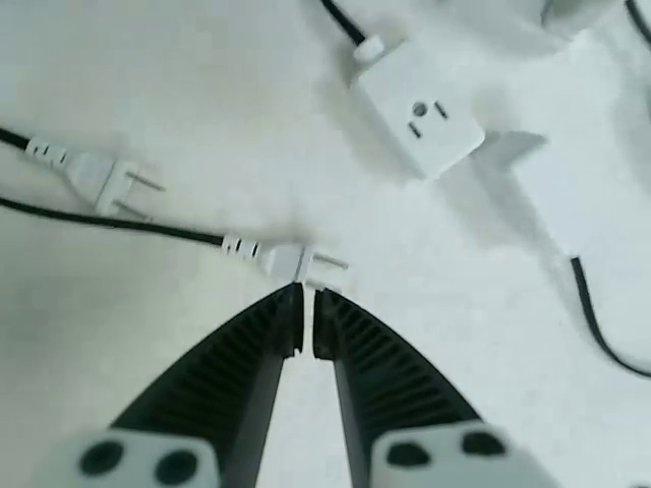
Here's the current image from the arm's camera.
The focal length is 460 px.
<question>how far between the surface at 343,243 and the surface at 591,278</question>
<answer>109 mm</answer>
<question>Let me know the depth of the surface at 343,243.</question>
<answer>194 mm</answer>
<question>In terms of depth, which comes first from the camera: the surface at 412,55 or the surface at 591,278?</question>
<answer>The surface at 412,55</answer>
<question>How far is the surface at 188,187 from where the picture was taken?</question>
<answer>185 mm</answer>
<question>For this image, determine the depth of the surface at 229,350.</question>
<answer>105 mm</answer>
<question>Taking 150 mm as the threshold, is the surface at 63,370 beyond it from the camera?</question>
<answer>Yes</answer>
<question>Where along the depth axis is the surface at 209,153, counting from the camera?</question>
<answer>183 mm</answer>
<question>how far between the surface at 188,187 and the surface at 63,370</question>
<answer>97 mm</answer>
